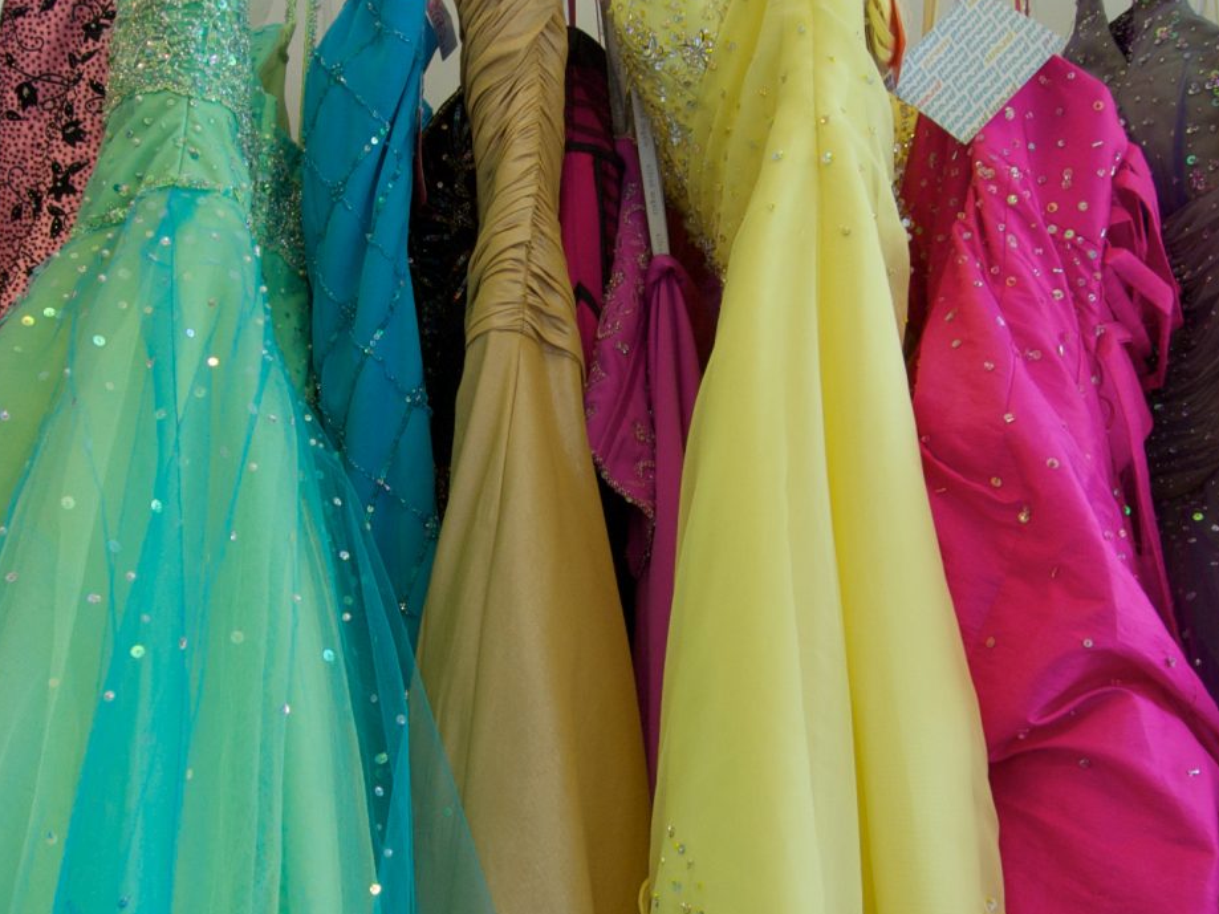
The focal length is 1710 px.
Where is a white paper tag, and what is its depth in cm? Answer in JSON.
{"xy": [974, 64], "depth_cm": 99.1}
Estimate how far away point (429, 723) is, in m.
0.841
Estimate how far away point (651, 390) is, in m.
0.997
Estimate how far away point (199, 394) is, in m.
0.871
